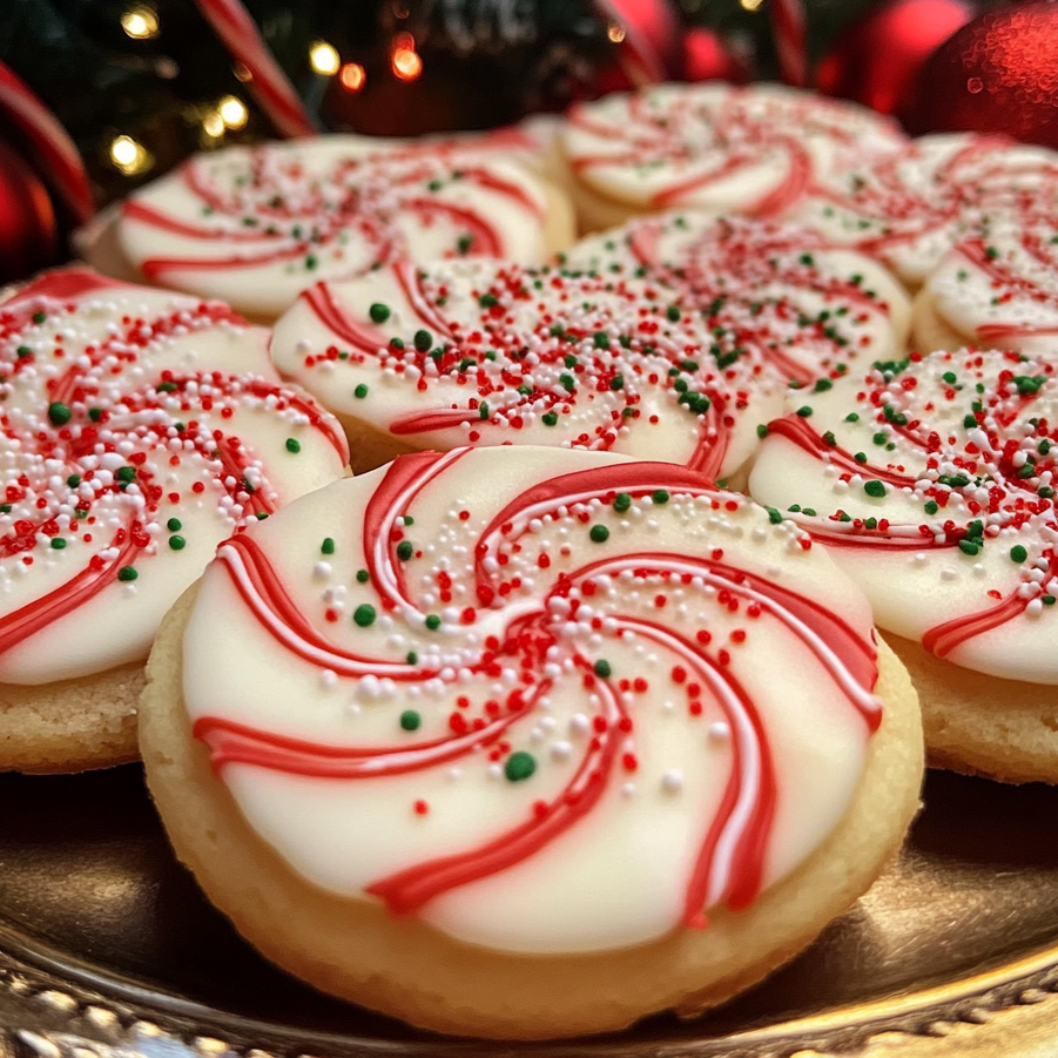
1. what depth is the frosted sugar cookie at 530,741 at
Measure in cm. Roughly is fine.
15 centimeters.
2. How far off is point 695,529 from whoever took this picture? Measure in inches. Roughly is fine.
7 inches.
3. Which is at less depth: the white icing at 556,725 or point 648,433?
The white icing at 556,725.
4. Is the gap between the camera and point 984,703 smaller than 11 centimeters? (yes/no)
No.
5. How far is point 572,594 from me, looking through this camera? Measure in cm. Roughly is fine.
16 centimeters.
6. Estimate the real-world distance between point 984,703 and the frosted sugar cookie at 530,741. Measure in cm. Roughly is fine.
5 centimeters.
